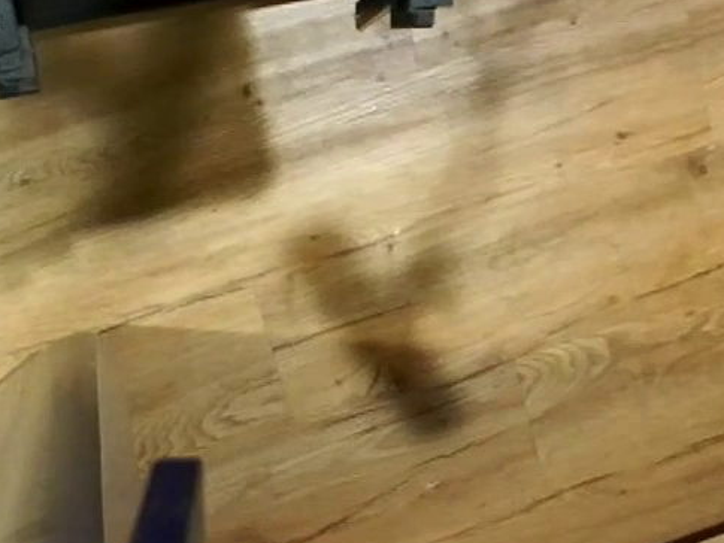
Input: Depth estimate for the spot at pixel (723, 481), please. Report lengths in meters. Reply in plain English.
Output: I'd estimate 1.4 meters.
Input: From where this photo was taken, how far away is the spot at pixel (115, 454)? Report lengths in meters. Reply in plain English.
Output: About 0.6 meters.
Input: How much distance separates the camera from the spot at pixel (554, 214)? Report lengths in meters. Reply in plain English.
Output: About 1.3 meters from the camera.
Input: is the spot at pixel (376, 379) further away than 1.9 meters from cam
Output: nope
